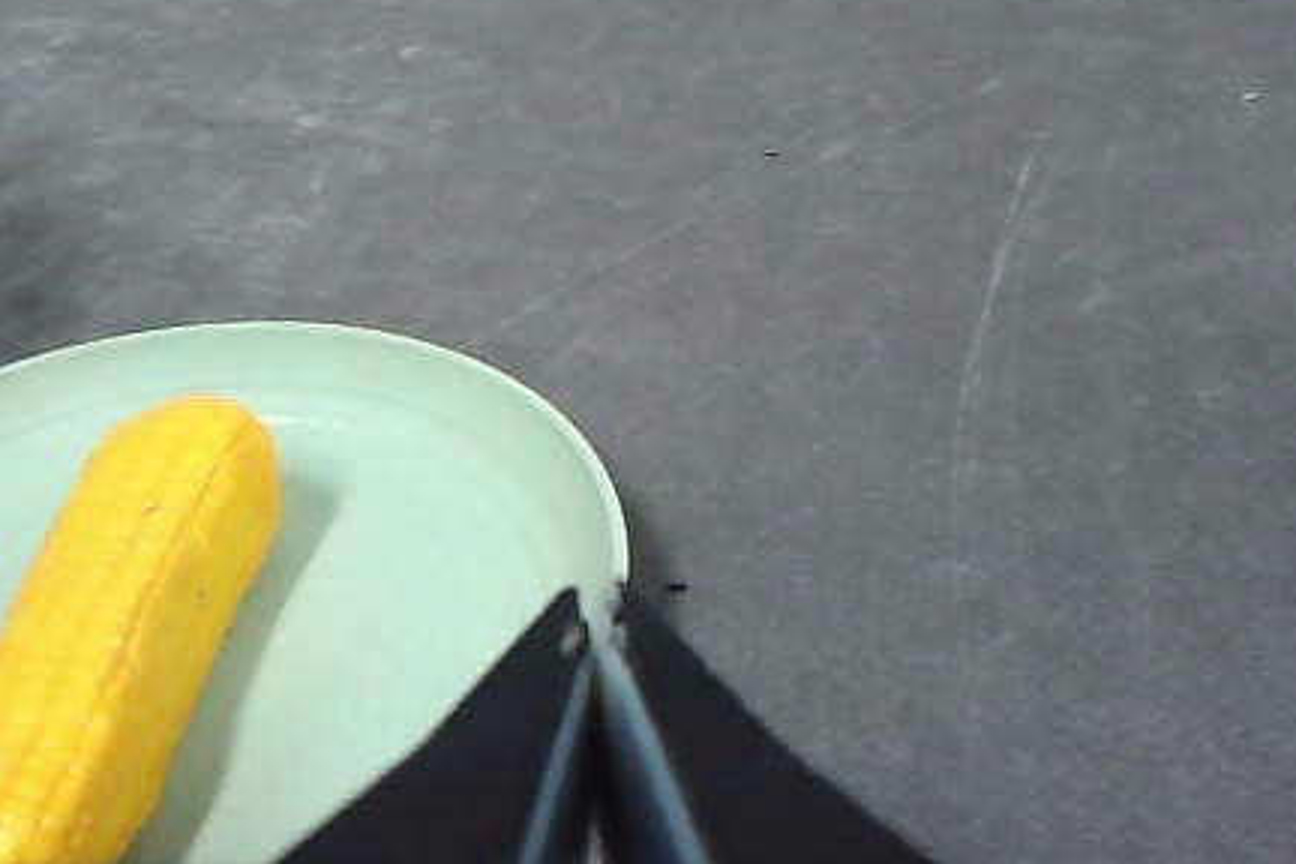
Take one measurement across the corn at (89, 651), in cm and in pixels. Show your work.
Physical size ≈ 4.0 cm
Edges: (6, 612), (196, 701)
Size in pixels = √((196 - 6)² + (701 - 612)²) = 210 px
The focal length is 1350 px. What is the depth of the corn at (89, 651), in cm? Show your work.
Distance from the camera = focal length · physical size / size in pixels = 1350 · 4.0 / 210 = 25.7 cm
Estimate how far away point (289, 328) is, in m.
0.367
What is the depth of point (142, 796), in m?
0.246
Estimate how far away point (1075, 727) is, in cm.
27.9
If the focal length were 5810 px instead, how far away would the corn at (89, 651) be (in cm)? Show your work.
Distance from the camera = focal length · physical size / size in pixels = 5810 · 4.0 / 210 = 110.7 cm
